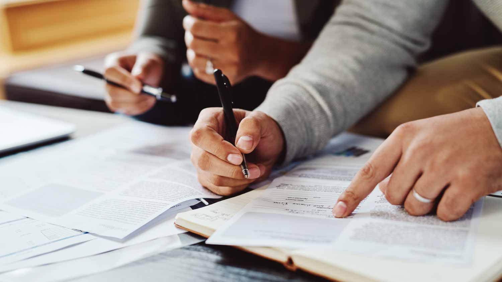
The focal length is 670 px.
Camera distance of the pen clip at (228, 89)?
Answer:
0.706 m, roughly.
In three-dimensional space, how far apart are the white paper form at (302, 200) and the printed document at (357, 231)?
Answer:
Best guess: 0.088 m.
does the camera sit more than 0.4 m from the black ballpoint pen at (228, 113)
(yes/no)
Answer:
Yes.
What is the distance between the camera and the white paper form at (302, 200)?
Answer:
0.651 m or so.
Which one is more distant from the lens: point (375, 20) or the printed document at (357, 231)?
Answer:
I think point (375, 20).
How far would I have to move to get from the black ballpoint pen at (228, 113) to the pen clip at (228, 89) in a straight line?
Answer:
approx 0.027 m
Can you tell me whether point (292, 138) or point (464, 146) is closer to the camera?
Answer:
Point (464, 146) is nearer the lens.
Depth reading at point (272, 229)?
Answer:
I'd estimate 0.595 m.
